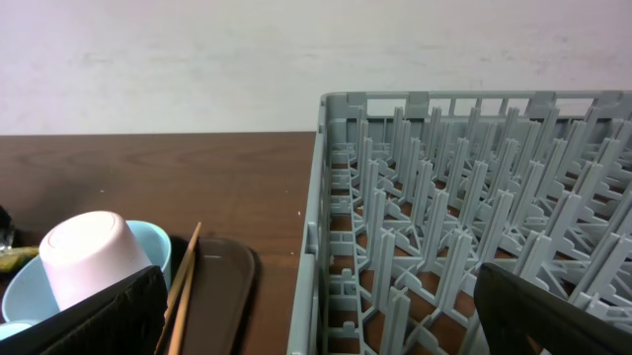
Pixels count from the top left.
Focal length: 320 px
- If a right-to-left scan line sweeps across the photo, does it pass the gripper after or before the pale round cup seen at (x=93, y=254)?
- before
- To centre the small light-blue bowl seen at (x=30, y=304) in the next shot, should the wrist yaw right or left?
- left
